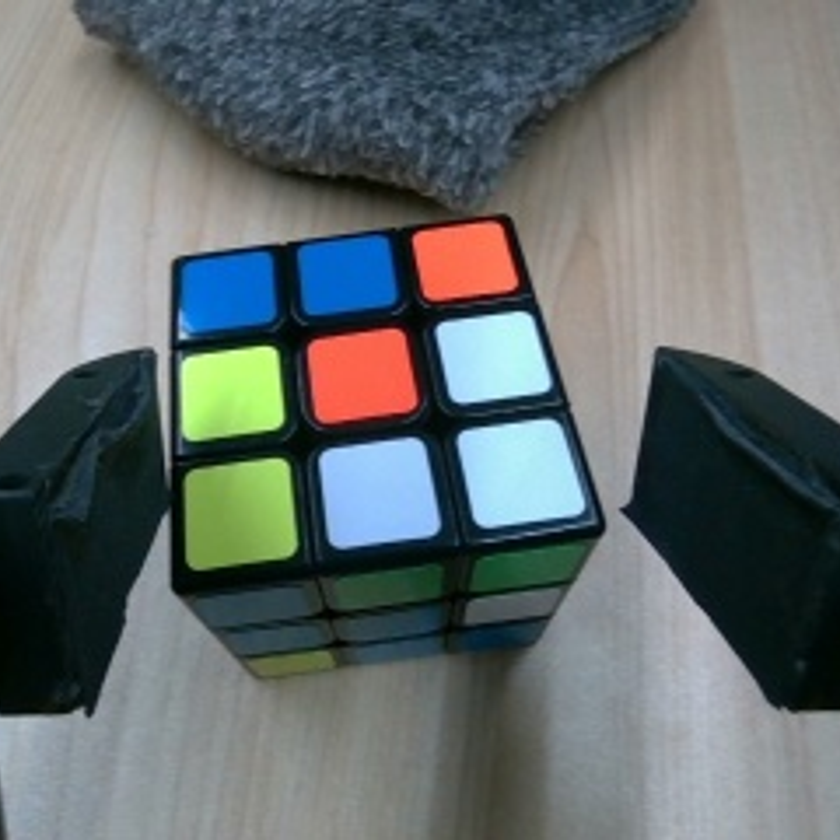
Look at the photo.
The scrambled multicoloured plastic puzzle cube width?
50 millimetres.
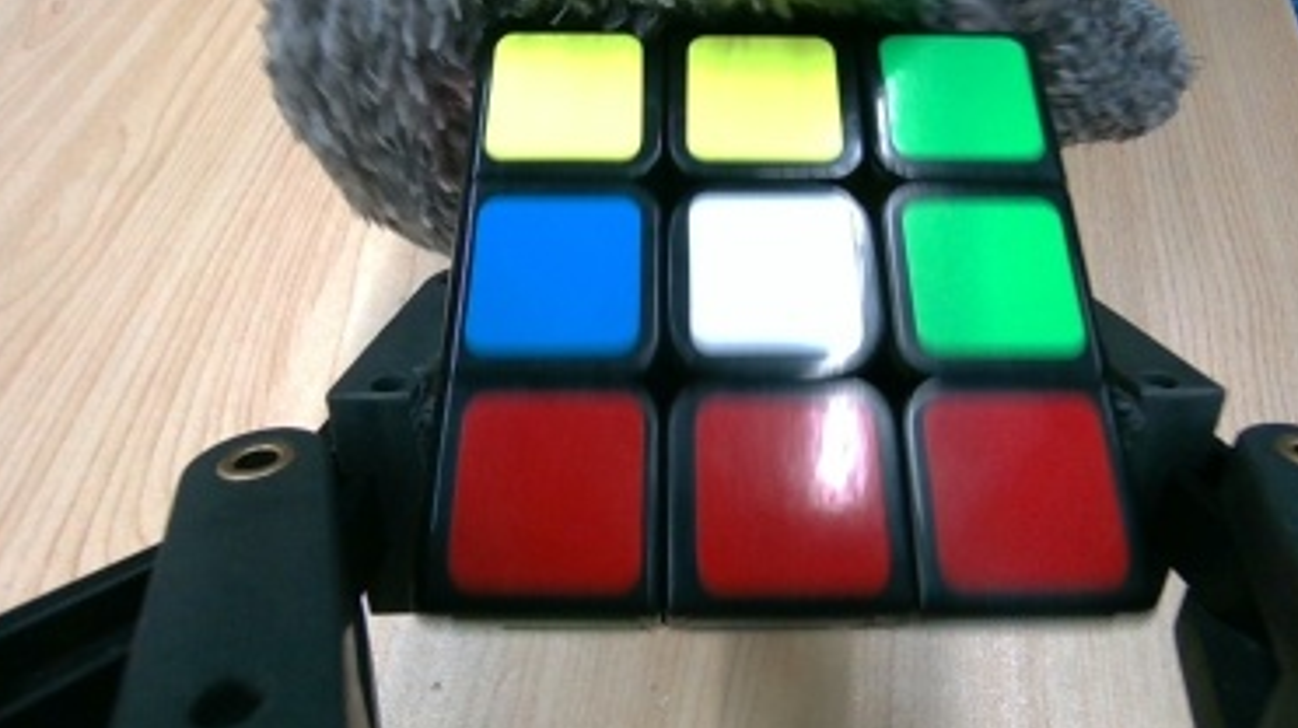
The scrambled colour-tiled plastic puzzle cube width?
63 millimetres.
